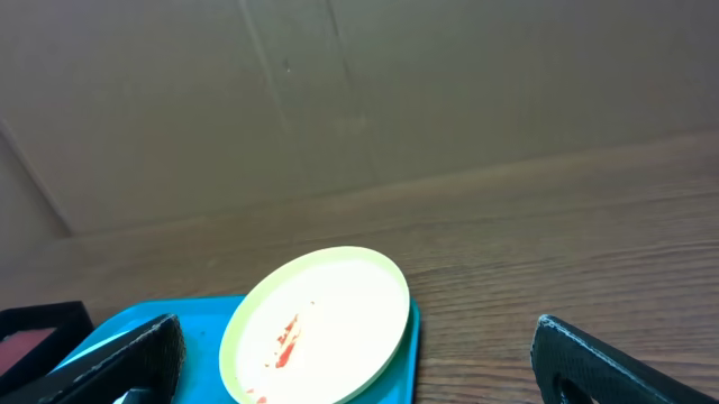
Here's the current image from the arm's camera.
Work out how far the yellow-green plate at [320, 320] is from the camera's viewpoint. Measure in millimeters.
359

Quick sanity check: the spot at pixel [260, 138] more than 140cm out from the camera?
No

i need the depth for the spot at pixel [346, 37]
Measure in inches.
22.1

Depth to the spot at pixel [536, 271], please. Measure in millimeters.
357

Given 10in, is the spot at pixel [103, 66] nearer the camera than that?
No

